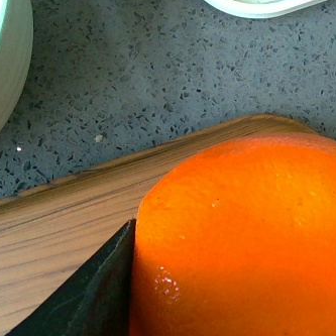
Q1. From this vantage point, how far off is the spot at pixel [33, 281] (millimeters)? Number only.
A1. 142

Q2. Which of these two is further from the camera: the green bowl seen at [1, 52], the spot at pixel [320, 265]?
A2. green bowl seen at [1, 52]

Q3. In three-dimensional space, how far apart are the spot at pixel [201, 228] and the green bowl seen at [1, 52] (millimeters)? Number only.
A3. 72

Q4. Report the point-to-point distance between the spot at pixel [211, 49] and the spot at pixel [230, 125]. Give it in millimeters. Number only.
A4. 36

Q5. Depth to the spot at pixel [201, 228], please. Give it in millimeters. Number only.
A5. 81

